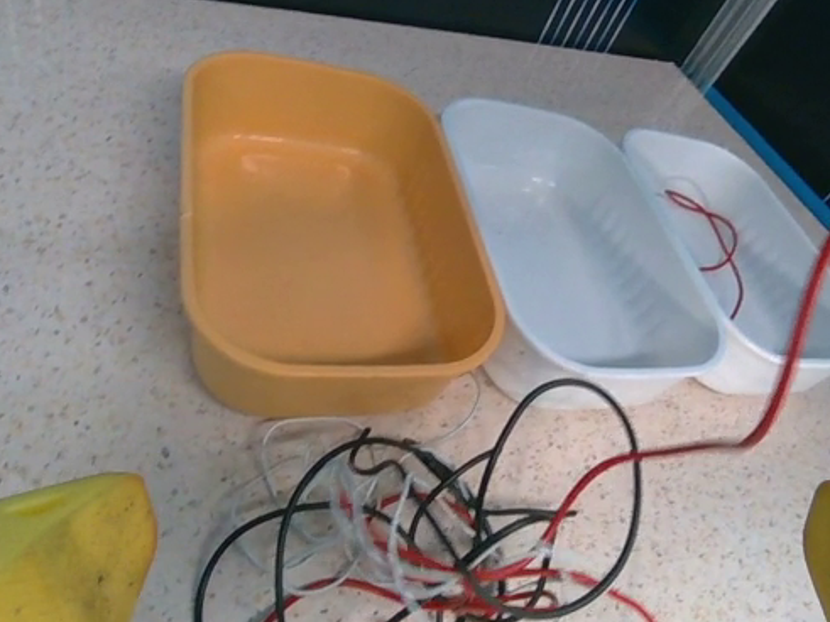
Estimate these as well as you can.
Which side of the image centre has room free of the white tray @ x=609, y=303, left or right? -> left
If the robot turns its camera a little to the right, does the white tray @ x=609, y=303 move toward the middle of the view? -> yes
